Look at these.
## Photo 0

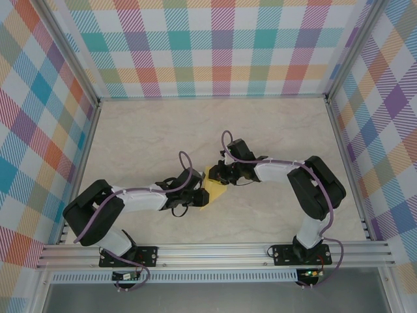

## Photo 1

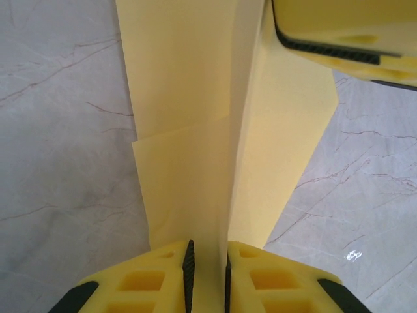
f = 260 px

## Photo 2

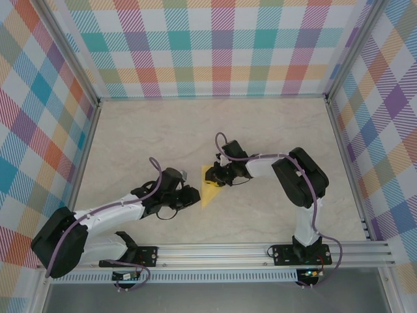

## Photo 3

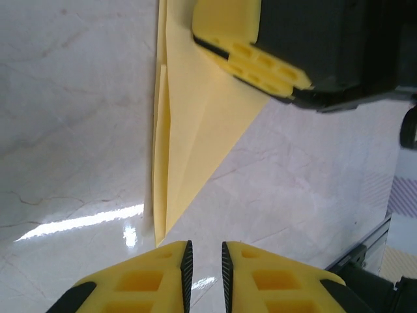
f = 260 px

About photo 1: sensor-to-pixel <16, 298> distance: 2.9 inches
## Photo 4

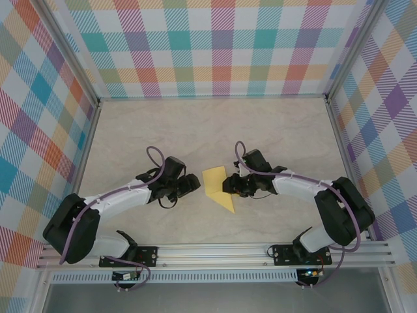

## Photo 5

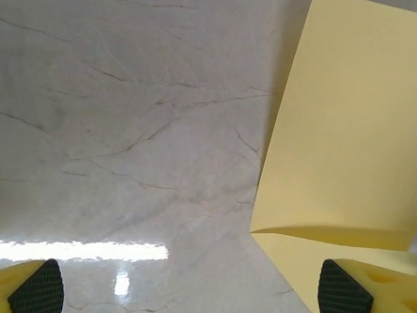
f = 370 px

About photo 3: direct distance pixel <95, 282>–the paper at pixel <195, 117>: 4.2 inches
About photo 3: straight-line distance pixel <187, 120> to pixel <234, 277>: 3.9 inches
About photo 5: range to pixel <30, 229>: 4.4 inches
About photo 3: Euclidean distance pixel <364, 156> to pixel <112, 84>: 15.7 inches
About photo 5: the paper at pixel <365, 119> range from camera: 6.8 inches
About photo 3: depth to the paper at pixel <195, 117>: 5.9 inches
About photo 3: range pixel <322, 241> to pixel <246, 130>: 9.2 inches
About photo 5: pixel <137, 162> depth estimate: 5.0 inches
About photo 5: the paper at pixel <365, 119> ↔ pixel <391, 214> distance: 2.2 inches
